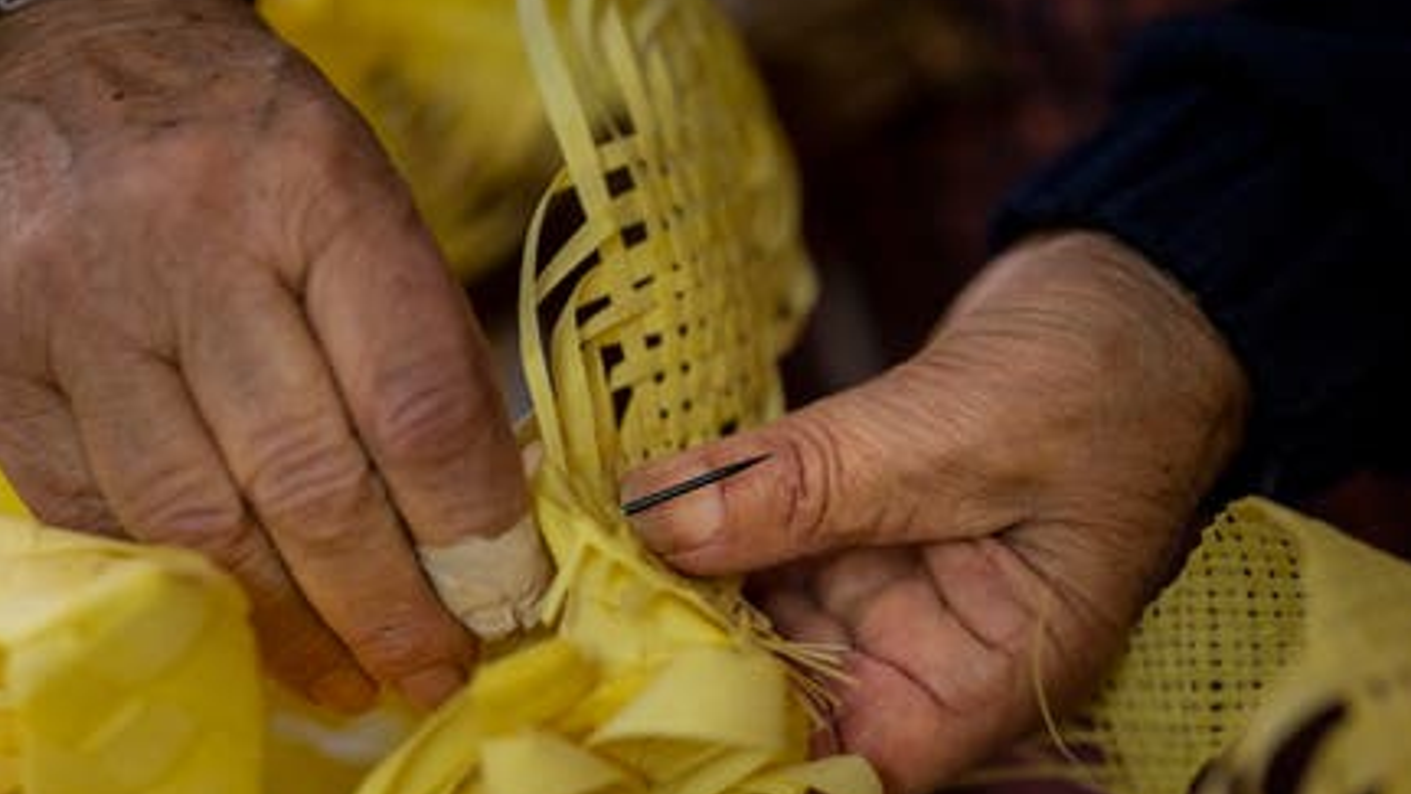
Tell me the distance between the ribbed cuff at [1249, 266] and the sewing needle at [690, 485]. My estimate is 14.2 cm.
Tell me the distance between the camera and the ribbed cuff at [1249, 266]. Around 61.8 cm.
